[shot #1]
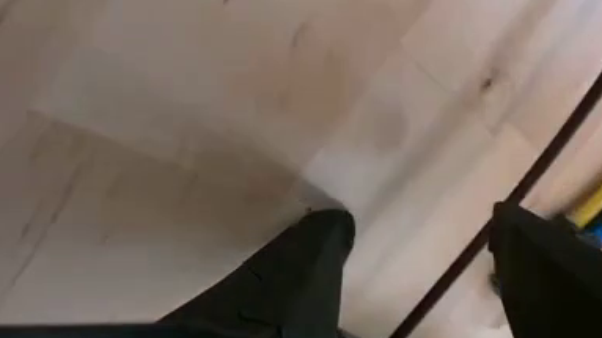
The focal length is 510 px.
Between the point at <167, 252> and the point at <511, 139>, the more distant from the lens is the point at <511, 139>.
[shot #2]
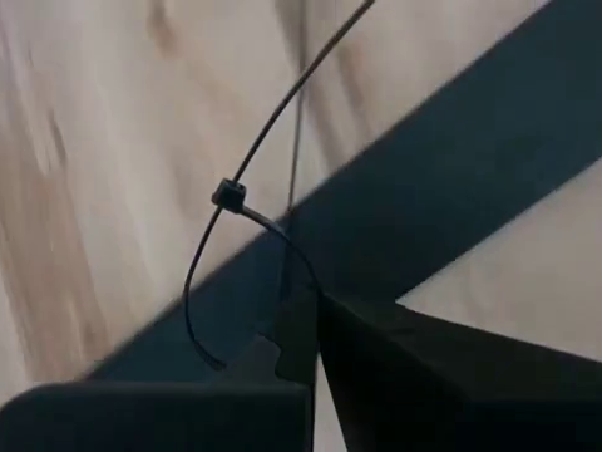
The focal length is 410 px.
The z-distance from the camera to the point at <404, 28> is 15.6 cm.
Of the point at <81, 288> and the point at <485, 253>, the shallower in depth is the point at <485, 253>.
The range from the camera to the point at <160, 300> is 17.5 cm.
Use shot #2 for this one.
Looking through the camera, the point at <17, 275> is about 19.4 cm away.
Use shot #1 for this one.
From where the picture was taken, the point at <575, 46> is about 11.2 cm away.
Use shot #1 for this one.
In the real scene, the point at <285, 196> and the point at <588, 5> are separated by 8.1 cm, point to point.
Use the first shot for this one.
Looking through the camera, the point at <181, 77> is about 7.1 cm away.
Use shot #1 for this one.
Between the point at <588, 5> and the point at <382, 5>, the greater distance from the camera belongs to the point at <588, 5>.
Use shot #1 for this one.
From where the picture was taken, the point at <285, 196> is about 9.3 cm away.
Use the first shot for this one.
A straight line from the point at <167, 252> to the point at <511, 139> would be 8.2 cm long.
